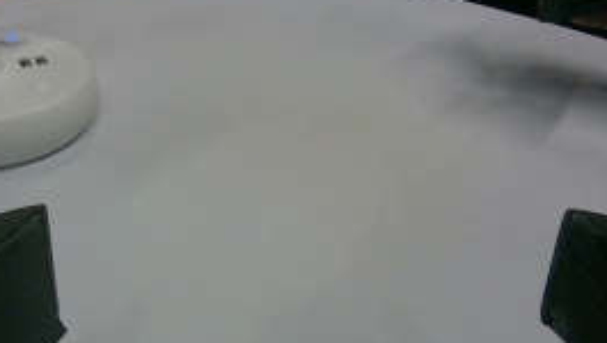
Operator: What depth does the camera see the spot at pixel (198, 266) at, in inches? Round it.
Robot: Roughly 8 in from the viewpoint.
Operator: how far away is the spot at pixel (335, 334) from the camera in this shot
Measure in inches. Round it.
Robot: 8 in, roughly.
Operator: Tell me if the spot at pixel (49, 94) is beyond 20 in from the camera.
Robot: Nope.
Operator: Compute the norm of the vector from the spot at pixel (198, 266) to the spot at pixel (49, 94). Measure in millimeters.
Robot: 124 mm
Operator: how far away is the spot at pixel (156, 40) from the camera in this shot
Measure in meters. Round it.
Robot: About 0.39 m from the camera.
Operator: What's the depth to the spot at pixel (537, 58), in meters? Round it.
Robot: About 0.48 m.
